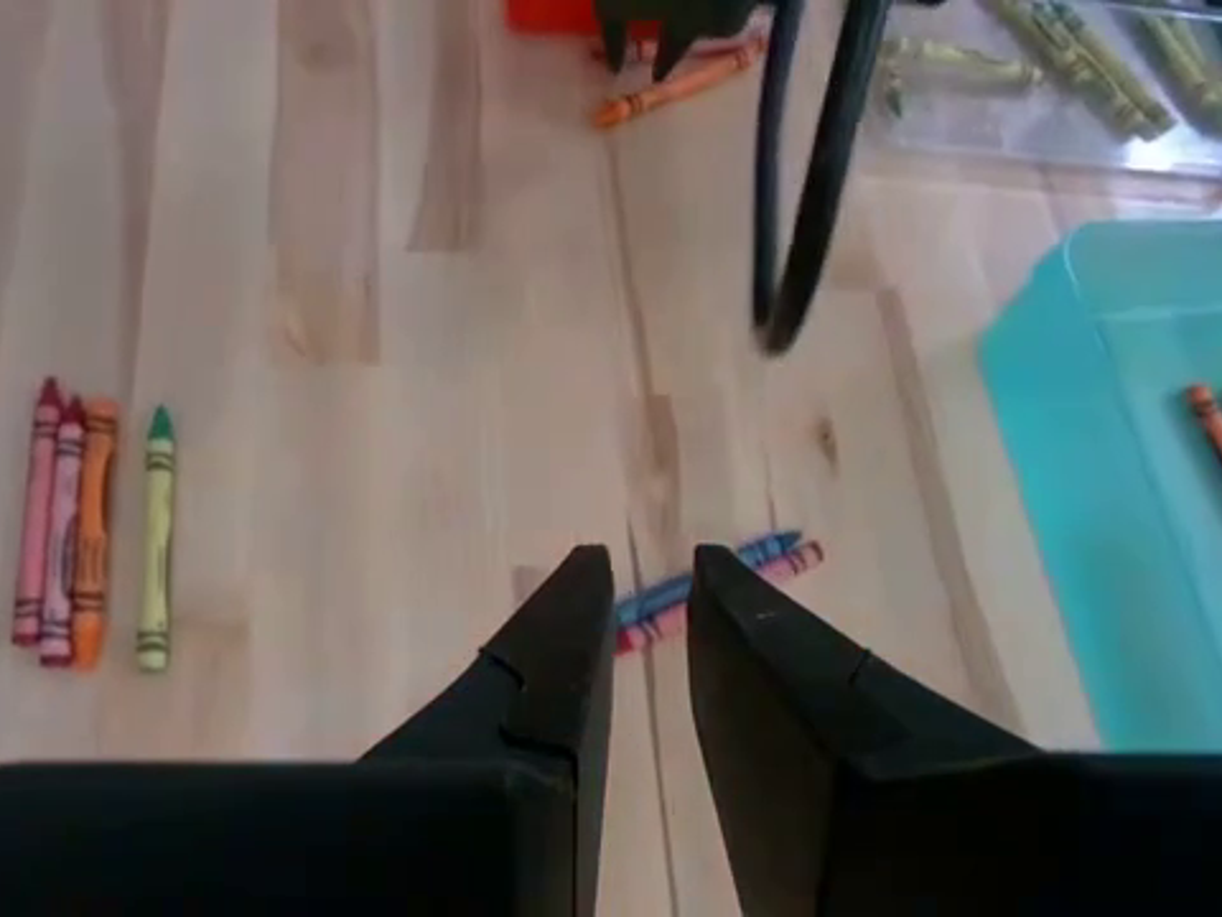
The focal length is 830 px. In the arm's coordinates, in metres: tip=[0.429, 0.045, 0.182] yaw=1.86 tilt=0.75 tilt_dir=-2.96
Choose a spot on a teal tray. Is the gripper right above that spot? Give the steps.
Teal tray: at (1215, 294)
Going straight down, the gripper lands at: (559, 716)
Gap right in the picture ≈ 0.292 m
Gap up in the picture ≈ 0.182 m
Picture right, in the arm's axes = (cos(yaw), sin(yaw)) = (cos(1.86), sin(1.86)) = (-0.285, 0.958)
Picture up, in the arm's axes = (-sin(yaw), cos(yaw)) = (-0.958, -0.285)
Move = gap right × picture right + gap up × picture up = 0.292 × (-0.285, 0.958) + 0.182 × (-0.958, -0.285) = (-0.258, 0.228) m
New position = tip + move = (0.429, 0.045) + (-0.258, 0.228) = (0.171, 0.273) m
Distance to move = √((-0.258)² + 0.228²) = 0.344 m
Lined up (within 0.02 m)? 0.344 ≥ 0.02, so no
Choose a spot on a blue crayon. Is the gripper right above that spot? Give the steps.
Blue crayon: at (637, 607)
Going straight down, the gripper lands at: (559, 716)
Gap right in the picture ≈ 0.028 m
Gap up in the picture ≈ 0.037 m
Picture right, in the arm's axes = (cos(yaw), sin(yaw)) = (cos(1.86), sin(1.86)) = (-0.285, 0.958)
Picture up, in the arm's axes = (-sin(yaw), cos(yaw)) = (-0.958, -0.285)
Move = gap right × picture right + gap up × picture up = 0.028 × (-0.285, 0.958) + 0.037 × (-0.958, -0.285) = (-0.043, 0.016) m
New position = tip + move = (0.429, 0.045) + (-0.043, 0.016) = (0.386, 0.061) m
Distance to move = √((-0.043)² + 0.016²) = 0.046 m
Lined up (within 0.02 m)? 0.046 ≥ 0.02, so no
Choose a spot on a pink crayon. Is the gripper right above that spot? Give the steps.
Pink crayon: at (72, 429)
Going straight down, the gripper lands at: (559, 716)
Gap right in the picture ≈ -0.169 m
Gap up in the picture ≈ 0.090 m
Picture right, in the arm's axes = (cos(yaw), sin(yaw)) = (cos(1.86), sin(1.86)) = (-0.285, 0.958)
Picture up, in the arm's axes = (-sin(yaw), cos(yaw)) = (-0.958, -0.285)
Move = gap right × picture right + gap up × picture up = -0.169 × (-0.285, 0.958) + 0.090 × (-0.958, -0.285) = (-0.038, -0.188) m
New position = tip + move = (0.429, 0.045) + (-0.038, -0.188) = (0.391, -0.143) m
Distance to move = √((-0.038)² + (-0.188)²) = 0.192 m
Lined up (within 0.02 m)? 0.192 ≥ 0.02, so no
